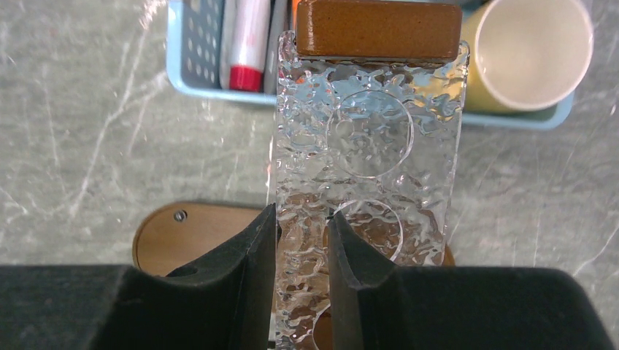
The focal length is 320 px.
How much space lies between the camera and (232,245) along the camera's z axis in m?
0.096

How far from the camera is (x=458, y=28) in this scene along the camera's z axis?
0.111 meters

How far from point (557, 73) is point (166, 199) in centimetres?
34.9

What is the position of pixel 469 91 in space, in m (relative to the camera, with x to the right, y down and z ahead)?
(0.109, -0.058, 0.222)

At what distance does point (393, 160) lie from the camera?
13.0cm

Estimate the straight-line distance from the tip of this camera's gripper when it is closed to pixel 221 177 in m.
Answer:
0.191

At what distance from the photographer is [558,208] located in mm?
327

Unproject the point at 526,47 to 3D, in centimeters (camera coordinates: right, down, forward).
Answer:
(15.6, -9.3, 23.1)

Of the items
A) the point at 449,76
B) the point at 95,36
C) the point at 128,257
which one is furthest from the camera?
the point at 128,257

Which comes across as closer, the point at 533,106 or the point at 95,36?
the point at 533,106

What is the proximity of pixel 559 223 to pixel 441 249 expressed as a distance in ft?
0.907

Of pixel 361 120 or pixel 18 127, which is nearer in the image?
pixel 361 120

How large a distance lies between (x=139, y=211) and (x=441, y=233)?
298 millimetres

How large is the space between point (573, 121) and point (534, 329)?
1.247ft

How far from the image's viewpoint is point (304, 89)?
12.1 cm

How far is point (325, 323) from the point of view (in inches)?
5.65

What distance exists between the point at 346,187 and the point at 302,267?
0.130 ft

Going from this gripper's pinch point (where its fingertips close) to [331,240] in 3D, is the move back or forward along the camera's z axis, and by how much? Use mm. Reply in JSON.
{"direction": "back", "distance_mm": 45}

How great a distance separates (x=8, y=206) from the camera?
1.044 ft

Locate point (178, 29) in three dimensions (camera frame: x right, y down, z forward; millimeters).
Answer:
(-96, -101, 221)

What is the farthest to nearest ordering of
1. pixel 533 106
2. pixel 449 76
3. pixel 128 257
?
pixel 128 257, pixel 533 106, pixel 449 76

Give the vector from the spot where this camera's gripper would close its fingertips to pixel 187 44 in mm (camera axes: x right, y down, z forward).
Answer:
(-88, -113, 81)

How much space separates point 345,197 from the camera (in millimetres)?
132

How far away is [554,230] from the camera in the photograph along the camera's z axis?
1.081ft

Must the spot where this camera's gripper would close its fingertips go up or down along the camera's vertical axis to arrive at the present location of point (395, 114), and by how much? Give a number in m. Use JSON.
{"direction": "up", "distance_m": 0.042}

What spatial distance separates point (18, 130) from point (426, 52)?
386 mm

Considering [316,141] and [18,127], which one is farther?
[18,127]
